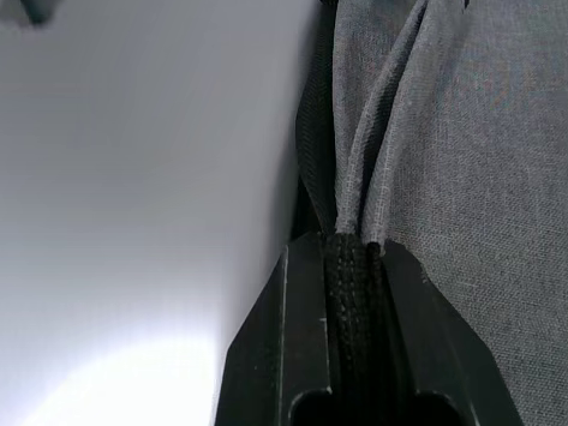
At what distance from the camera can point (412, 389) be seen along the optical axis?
6.0 centimetres

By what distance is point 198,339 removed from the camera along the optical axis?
11.1cm

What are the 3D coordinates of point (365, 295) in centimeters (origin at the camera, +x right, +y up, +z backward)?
(1.3, -1.3, -7.6)

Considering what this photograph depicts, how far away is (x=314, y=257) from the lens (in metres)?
0.082

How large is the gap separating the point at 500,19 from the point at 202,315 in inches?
5.60

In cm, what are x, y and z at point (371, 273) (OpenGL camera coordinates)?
(1.5, -1.0, -7.9)

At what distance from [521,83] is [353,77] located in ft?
0.204

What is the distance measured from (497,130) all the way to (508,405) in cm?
9.1

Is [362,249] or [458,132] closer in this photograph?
[362,249]

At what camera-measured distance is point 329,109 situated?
11.7cm

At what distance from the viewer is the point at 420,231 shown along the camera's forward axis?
0.108 m

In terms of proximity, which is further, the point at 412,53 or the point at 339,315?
the point at 412,53

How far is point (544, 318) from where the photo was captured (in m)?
0.104

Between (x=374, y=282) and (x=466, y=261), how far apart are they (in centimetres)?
3.9

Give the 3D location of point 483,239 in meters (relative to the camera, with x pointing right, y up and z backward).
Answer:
(0.047, -0.006, -0.109)

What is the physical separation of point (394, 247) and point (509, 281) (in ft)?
0.129

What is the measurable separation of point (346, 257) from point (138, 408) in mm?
60

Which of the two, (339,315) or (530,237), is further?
(530,237)

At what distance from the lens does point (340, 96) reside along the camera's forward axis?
114mm

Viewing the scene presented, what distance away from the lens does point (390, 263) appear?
8.0 cm

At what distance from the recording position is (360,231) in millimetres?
90
